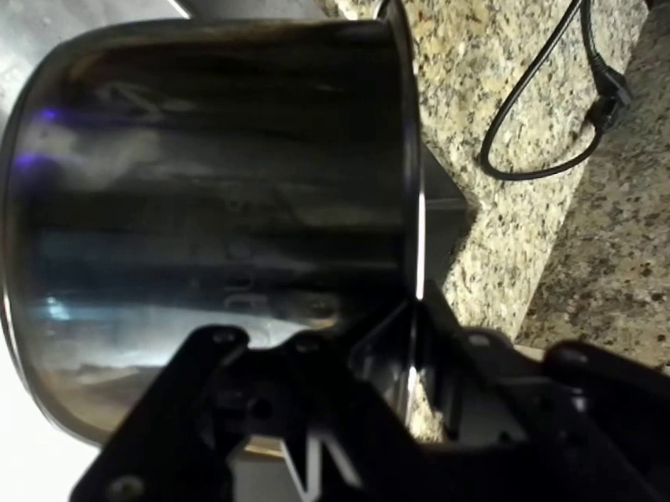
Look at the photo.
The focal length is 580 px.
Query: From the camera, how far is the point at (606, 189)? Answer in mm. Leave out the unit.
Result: 619
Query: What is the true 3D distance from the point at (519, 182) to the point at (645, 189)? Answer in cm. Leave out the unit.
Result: 13.1
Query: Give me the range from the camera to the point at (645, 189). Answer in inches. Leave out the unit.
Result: 23.2
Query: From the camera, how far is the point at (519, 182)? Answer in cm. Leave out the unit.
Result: 56.9
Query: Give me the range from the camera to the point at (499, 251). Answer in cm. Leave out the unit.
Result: 55.3
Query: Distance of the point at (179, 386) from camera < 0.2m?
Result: yep
